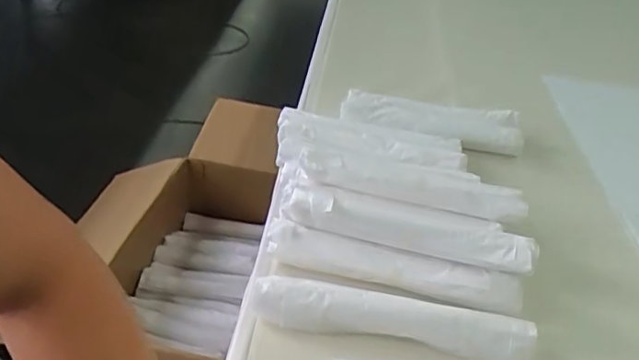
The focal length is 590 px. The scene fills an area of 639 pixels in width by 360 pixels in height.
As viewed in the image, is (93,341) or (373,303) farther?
(373,303)

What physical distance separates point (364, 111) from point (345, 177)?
0.209 m

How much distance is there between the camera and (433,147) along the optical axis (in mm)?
831

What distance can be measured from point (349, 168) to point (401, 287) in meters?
0.167

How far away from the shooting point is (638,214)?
1.187 metres

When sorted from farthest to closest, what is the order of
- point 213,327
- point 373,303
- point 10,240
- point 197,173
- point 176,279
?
point 197,173
point 176,279
point 213,327
point 373,303
point 10,240

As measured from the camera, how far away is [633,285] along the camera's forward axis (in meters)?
0.688

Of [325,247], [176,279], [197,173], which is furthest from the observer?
[197,173]

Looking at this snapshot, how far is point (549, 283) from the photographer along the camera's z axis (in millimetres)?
692

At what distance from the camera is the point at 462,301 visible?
0.629m

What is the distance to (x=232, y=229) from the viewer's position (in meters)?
1.555

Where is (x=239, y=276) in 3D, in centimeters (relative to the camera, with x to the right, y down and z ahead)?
(-18.4, 22.3, 137.1)

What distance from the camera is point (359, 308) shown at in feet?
1.960

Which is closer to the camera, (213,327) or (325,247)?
(325,247)

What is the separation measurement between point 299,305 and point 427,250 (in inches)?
6.16

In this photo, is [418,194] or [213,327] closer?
[418,194]

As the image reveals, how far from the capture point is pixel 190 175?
5.029 feet

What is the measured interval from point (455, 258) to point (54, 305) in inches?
16.44

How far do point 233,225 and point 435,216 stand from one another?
0.910 meters

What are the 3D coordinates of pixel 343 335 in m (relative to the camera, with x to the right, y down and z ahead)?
(0.025, 0.160, 0.608)

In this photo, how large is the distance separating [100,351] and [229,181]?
3.704 ft

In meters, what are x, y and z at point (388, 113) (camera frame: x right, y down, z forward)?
(0.104, -0.100, 0.884)

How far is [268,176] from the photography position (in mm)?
1444
